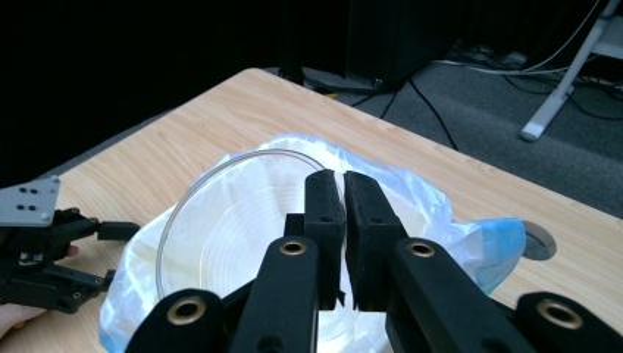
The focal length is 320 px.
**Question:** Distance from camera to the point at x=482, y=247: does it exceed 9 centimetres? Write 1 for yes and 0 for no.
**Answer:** 1

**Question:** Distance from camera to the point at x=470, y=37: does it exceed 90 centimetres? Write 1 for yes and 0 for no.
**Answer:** 1

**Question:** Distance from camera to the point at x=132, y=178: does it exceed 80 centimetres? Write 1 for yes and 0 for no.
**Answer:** 0

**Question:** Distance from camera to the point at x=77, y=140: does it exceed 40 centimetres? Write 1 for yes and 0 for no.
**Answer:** 1

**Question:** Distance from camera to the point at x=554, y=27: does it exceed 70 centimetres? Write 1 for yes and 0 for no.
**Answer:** 1

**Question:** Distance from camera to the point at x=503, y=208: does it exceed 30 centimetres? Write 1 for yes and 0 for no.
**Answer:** 1

